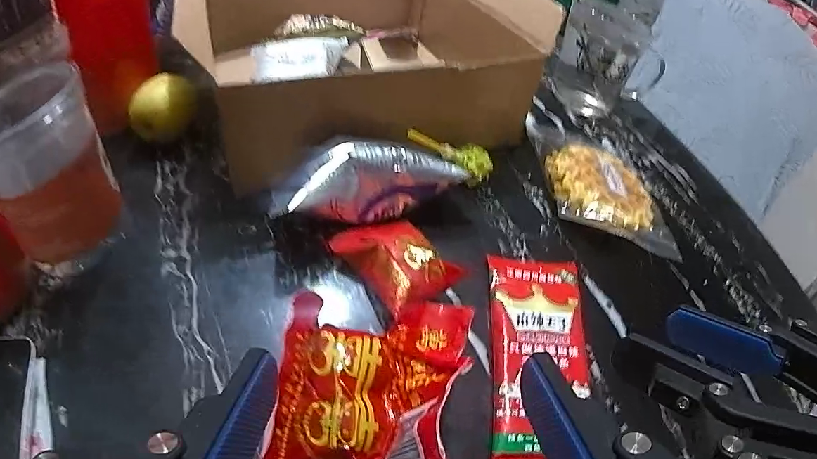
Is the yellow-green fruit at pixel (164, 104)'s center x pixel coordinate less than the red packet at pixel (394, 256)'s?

Yes.

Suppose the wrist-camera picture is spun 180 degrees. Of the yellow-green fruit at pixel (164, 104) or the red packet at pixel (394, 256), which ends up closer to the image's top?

The red packet.

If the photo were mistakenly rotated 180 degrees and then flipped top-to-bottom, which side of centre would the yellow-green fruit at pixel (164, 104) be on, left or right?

Right.

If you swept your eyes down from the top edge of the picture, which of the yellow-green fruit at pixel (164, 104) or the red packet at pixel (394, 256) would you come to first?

The yellow-green fruit.

